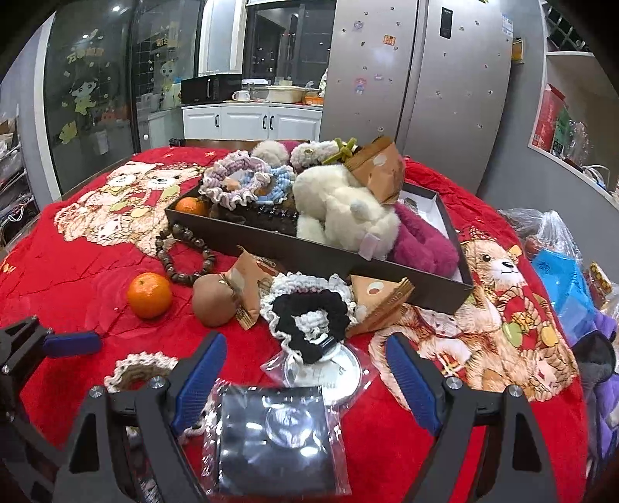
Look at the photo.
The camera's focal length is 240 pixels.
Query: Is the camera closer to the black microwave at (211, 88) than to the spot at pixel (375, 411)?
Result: no
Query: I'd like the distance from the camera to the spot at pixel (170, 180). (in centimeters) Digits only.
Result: 35.4
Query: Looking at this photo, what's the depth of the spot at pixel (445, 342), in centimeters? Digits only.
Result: 17.0
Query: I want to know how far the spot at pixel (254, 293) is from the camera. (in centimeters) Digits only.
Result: 17.1
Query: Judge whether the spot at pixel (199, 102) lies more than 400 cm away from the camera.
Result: no
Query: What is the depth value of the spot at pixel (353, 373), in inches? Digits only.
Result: 5.8
